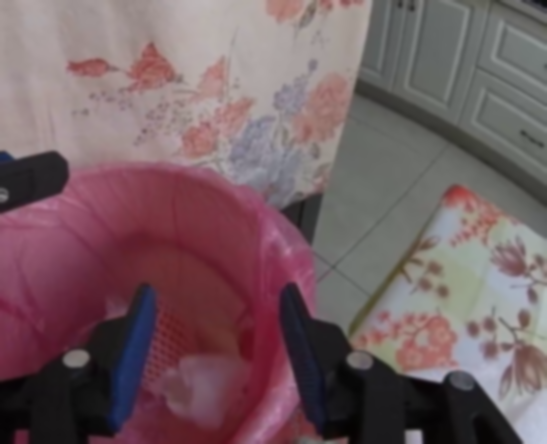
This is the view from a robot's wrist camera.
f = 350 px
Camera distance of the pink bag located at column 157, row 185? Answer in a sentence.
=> The camera depth at the pink bag located at column 157, row 185 is 25.4 centimeters.
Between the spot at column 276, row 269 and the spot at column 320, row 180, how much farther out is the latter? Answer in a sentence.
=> The distance from the camera to the spot at column 320, row 180 exceeds that to the spot at column 276, row 269 by 42.0 centimeters.
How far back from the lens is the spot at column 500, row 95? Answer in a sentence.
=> In camera coordinates, the spot at column 500, row 95 has a depth of 123.2 centimeters.
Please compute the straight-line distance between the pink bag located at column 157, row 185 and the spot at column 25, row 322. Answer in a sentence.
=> The real-world distance between the pink bag located at column 157, row 185 and the spot at column 25, row 322 is approximately 17.3 centimeters.
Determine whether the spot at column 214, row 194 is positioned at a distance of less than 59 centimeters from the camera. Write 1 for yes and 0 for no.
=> 1
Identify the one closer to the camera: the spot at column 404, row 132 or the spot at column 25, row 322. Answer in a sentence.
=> In this photo, of the spot at column 404, row 132 and the spot at column 25, row 322, the one closer to the camera is the spot at column 25, row 322.
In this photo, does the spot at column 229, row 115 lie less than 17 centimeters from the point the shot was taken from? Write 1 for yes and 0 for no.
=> 0
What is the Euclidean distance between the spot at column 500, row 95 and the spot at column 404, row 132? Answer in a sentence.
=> The distance from the spot at column 500, row 95 to the spot at column 404, row 132 is 53.3 centimeters.
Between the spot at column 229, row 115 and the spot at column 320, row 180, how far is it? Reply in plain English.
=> Straight-line distance, the spot at column 320, row 180 to the spot at column 229, row 115: 28.4 centimeters.
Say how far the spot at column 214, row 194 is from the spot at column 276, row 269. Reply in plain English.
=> Straight-line distance, the spot at column 214, row 194 to the spot at column 276, row 269: 7.6 centimeters.
